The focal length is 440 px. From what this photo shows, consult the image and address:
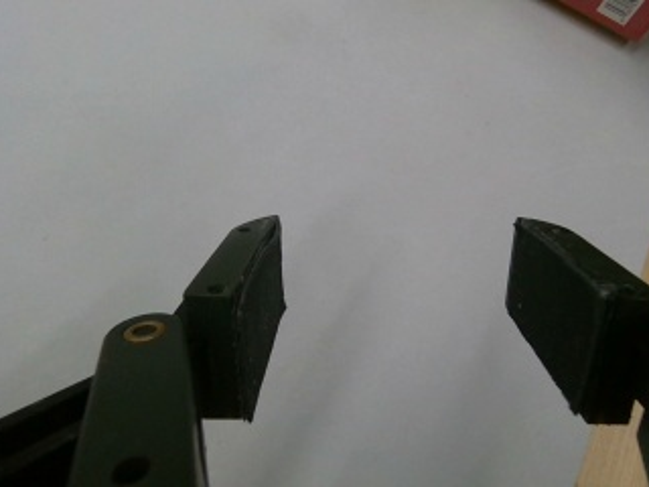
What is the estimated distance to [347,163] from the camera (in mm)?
203

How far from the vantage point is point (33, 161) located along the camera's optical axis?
189mm

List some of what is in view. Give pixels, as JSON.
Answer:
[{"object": "box", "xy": [623, 11]}]

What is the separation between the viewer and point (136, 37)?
0.222m

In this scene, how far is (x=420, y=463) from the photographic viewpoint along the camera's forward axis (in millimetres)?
154

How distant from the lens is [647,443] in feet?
0.223

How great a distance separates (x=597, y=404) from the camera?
0.076 metres

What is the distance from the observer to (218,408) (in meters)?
0.080

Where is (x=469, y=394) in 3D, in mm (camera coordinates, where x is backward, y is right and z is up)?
(-165, 56, -58)

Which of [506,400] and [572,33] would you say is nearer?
[506,400]

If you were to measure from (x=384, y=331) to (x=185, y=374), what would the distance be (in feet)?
0.388

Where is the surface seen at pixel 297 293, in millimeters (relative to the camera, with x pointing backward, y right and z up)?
(-176, -11, -20)

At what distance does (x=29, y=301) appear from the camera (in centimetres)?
16.6

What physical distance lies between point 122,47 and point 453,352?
8.18 inches

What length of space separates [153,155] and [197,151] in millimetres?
19

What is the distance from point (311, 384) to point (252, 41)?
172mm

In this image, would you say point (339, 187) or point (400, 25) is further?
point (400, 25)
